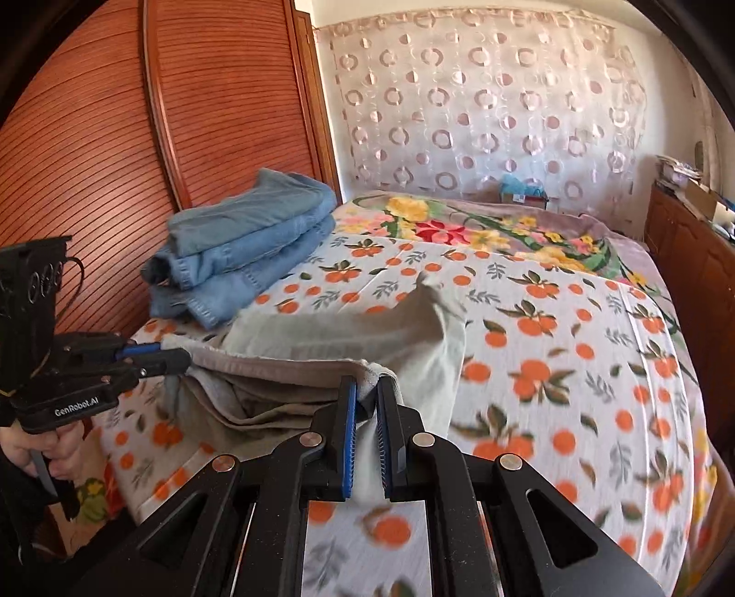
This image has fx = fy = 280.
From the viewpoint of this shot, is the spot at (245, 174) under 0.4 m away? No
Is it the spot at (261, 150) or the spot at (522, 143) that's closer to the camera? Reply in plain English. Pretty sure it's the spot at (261, 150).
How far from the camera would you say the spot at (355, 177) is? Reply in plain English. About 2.147 m from the camera.
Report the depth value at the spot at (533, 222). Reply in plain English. Roughly 1.007 m.
